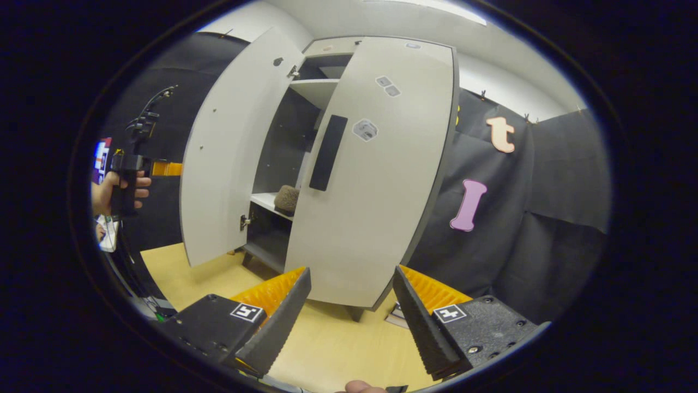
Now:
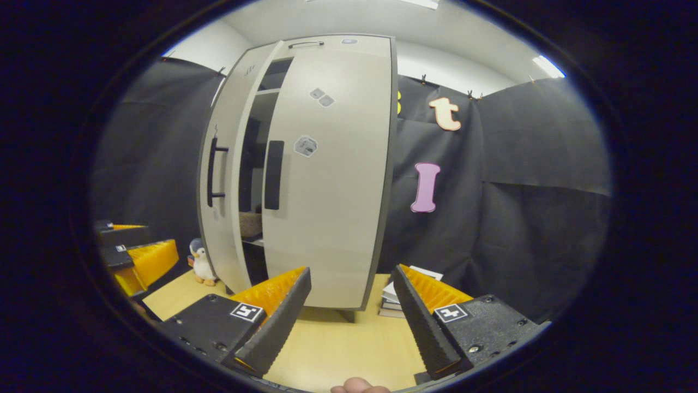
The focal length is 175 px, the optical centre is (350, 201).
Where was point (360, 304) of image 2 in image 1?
[373, 304]
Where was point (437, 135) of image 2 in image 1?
[489, 154]
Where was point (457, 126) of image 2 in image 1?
[510, 149]
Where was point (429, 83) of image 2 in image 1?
[488, 100]
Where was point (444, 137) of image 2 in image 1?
[496, 157]
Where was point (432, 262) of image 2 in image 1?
[454, 281]
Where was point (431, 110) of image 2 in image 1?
[488, 128]
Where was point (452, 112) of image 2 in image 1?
[508, 133]
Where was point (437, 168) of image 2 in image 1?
[484, 188]
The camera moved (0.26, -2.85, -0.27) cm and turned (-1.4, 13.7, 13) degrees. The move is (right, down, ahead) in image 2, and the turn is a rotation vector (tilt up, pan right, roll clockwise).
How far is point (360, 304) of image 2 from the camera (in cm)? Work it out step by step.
Match in image 1: (373, 304)
Lens distortion: too large to triangulate
Depth by eye ≈ 41.9 cm
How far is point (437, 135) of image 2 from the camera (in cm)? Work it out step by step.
Match in image 1: (489, 154)
Lens distortion: too large to triangulate
Depth by eye ≈ 77.0 cm
